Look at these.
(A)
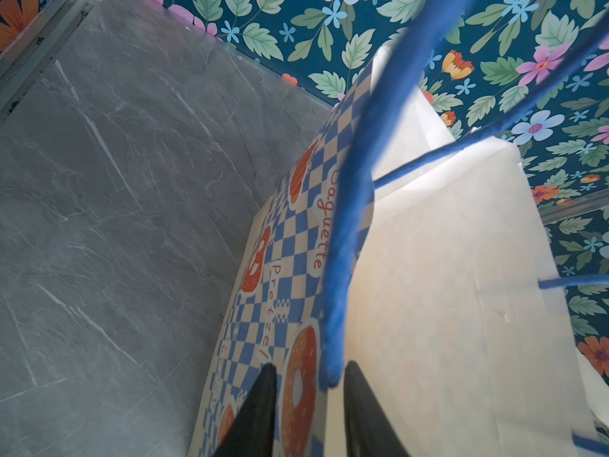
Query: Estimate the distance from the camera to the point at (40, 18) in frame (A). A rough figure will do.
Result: About 378 millimetres.
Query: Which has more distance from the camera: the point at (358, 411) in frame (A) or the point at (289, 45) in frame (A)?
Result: The point at (289, 45) in frame (A).
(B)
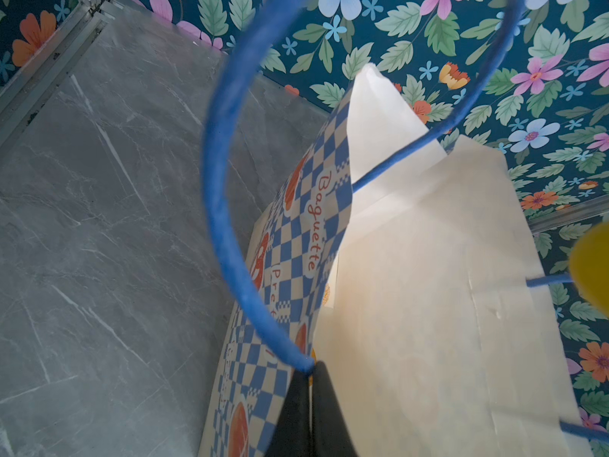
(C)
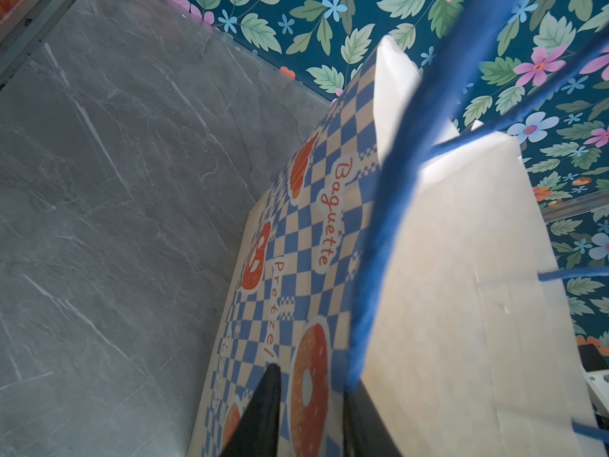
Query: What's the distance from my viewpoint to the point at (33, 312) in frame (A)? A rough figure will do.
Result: About 253 millimetres.
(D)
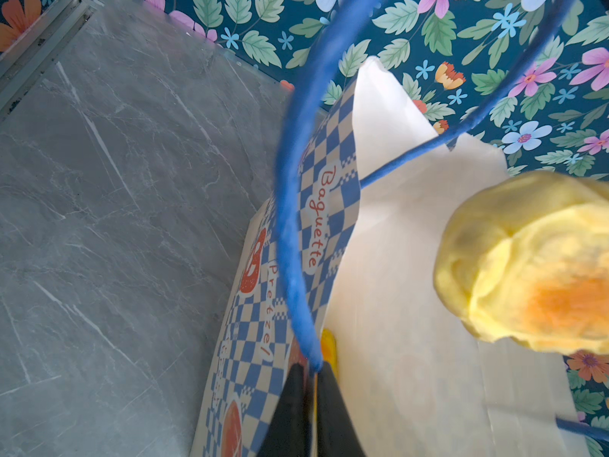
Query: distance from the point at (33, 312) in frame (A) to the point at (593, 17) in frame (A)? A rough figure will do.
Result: About 785 millimetres.
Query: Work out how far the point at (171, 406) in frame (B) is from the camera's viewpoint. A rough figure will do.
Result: About 282 millimetres.
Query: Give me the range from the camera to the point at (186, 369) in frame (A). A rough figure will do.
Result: About 290 millimetres.
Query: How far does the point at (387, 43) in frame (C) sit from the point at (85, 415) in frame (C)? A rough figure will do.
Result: About 367 millimetres.
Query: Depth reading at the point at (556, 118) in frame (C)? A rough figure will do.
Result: About 499 millimetres.
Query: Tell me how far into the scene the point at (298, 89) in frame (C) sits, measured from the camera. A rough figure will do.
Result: About 498 millimetres.
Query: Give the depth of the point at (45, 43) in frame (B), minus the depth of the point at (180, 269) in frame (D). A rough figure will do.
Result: 74 millimetres.
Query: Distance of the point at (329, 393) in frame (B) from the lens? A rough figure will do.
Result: About 74 millimetres.
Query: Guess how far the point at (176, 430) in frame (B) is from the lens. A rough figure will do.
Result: About 277 millimetres.
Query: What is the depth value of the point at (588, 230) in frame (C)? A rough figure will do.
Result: About 690 millimetres.
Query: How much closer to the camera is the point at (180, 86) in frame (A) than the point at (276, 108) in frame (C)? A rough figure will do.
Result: 62 millimetres.
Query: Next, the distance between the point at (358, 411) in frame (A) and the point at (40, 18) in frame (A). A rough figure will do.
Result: About 596 millimetres.
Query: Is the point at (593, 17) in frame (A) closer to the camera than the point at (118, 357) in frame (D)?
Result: No.
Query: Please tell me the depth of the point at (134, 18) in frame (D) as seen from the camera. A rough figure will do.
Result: About 408 millimetres.
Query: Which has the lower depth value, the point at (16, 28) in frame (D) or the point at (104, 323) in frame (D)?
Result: The point at (104, 323) in frame (D).
